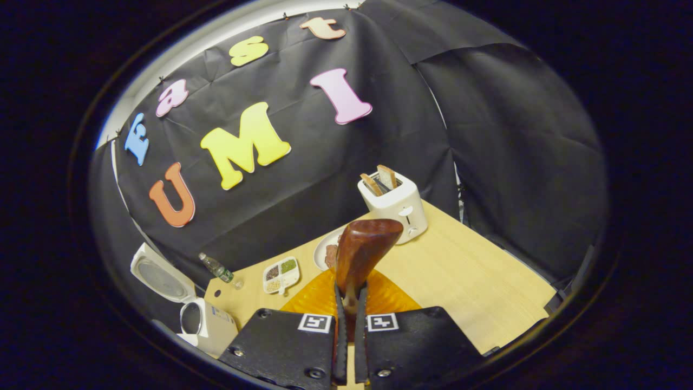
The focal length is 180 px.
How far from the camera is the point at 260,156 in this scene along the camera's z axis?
63.9 centimetres

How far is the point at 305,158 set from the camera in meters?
0.685

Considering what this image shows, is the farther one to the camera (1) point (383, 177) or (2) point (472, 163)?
(2) point (472, 163)

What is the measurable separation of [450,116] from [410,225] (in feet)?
2.346

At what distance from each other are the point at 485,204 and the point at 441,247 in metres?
0.665

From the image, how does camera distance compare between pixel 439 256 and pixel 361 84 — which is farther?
pixel 361 84

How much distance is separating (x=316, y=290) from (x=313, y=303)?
0.017m

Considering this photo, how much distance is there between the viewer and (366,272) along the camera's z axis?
94 mm

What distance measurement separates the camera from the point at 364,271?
93 millimetres

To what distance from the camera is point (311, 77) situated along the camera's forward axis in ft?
1.919

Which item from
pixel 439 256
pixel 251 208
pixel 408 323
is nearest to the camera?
pixel 408 323

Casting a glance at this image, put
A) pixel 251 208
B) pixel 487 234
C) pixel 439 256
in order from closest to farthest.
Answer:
pixel 439 256, pixel 251 208, pixel 487 234

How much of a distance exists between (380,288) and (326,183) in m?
0.661

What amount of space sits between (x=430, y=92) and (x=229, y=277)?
1.386 meters

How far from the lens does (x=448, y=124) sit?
745 mm

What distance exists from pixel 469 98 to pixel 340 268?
88.8 cm

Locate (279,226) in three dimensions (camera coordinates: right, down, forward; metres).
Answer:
(-0.307, 0.138, 0.729)

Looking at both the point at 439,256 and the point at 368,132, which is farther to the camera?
the point at 368,132

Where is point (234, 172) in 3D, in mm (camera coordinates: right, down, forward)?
(-486, -129, 624)

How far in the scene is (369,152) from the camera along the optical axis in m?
0.747

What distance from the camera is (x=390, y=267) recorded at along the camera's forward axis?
41.6 centimetres

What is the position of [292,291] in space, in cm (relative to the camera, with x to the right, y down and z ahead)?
(-17.6, 33.0, 45.5)

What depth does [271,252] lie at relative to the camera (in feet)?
2.464
